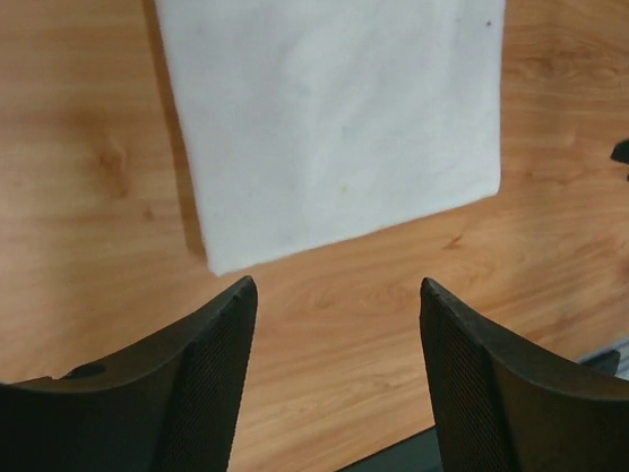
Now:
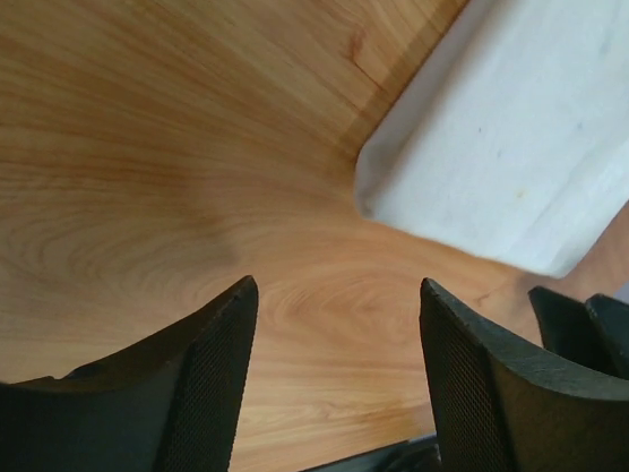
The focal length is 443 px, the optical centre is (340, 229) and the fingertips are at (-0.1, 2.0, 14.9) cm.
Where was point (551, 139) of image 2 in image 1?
[329, 149]
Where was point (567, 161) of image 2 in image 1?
[366, 145]
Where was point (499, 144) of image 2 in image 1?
[282, 185]
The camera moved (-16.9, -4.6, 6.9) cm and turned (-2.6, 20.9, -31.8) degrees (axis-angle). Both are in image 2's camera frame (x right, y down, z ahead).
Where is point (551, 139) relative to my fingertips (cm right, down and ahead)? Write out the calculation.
In image 1: (329, 149)
Lens distortion: small
Without the rotation = (329, 149) rotated by (2.6, -20.9, 31.8) degrees = (221, 84)
Disparity in x = 221 - 551 = -330 px
Pixels from centre = 221 - 340 = -119 px
Depth = (focal length * move right - pixels from centre * move ahead) / disparity = (443 * (-16.9) - (-119) * 6.9) / (-330) = (-7486.7 - (-821.1)) / (-330) = -6665.6 / (-330) = 20.2 cm
Right of the camera = (x - centre x) * depth / focal length = (551 - 340) * 20.2 / 443 = 9.6 cm
Down from the camera = (y - centre y) * depth / focal length = (139 - 229) * 20.2 / 443 = -4.1 cm
From the fingertips = (right, down, depth) - fingertips = (9.6, -4.1, 20.2) - (-0.1, 2.0, 14.9) = (9.7, -6.1, 5.3) cm
Is that point where the fingertips would close? no
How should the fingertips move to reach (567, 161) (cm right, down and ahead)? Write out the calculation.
In image 1: (366, 145)
Lens distortion: small
Without the rotation = (366, 145) rotated by (2.6, -20.9, 31.8) degrees = (257, 105)
Disparity in x = 257 - 567 = -310 px
Pixels from centre = 257 - 340 = -83 px
Depth = (focal length * move right - pixels from centre * move ahead) / disparity = (443 * (-16.9) - (-83) * 6.9) / (-310) = (-7486.7 - (-572.7)) / (-310) = -6914 / (-310) = 22.3 cm
Right of the camera ≈ 11.6 cm
Down from the camera ≈ -3.5 cm
From the fingertips = (right, down, depth) - fingertips = (11.6, -3.5, 22.3) - (-0.1, 2.0, 14.9) = (11.7, -5.5, 7.4) cm
Is that point where the fingertips would close? no
